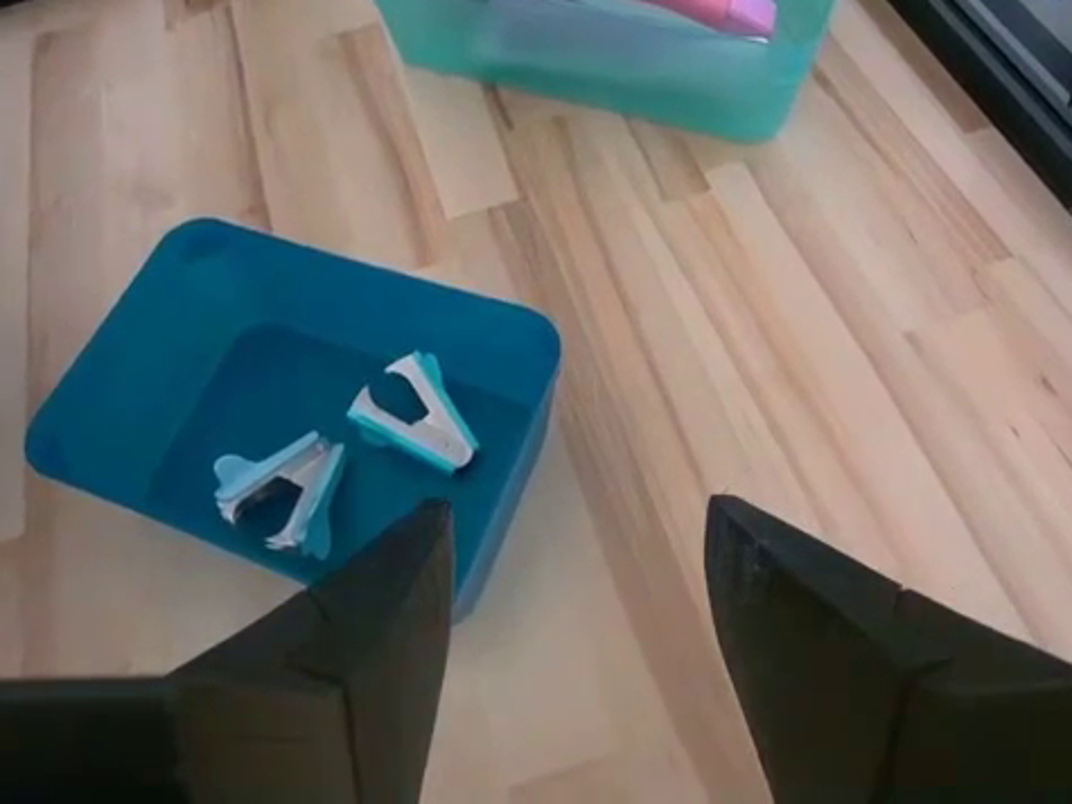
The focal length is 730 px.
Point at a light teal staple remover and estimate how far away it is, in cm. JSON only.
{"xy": [441, 441], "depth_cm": 31.7}
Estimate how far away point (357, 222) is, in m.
0.396
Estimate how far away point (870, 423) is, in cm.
31.9
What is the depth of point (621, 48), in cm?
38.3
